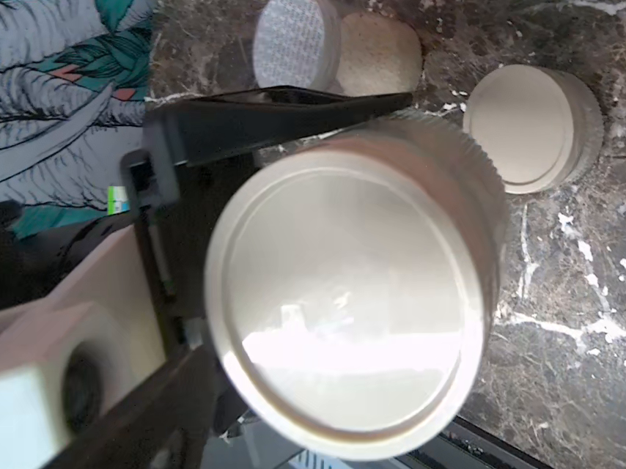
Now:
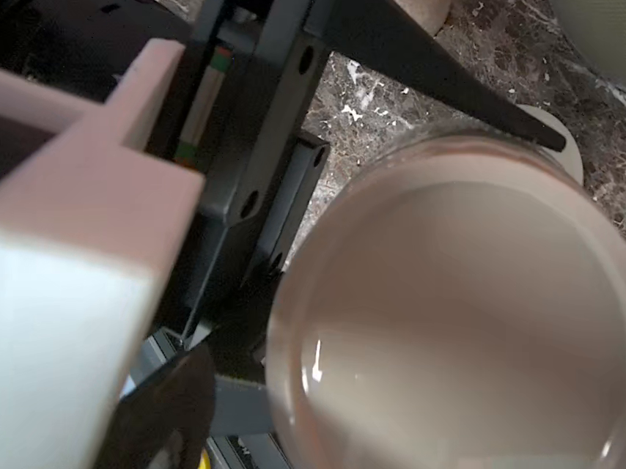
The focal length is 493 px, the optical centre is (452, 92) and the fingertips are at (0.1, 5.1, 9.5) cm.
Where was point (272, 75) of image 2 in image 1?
[179, 208]
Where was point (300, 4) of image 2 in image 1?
[164, 151]
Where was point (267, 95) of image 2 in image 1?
[186, 221]
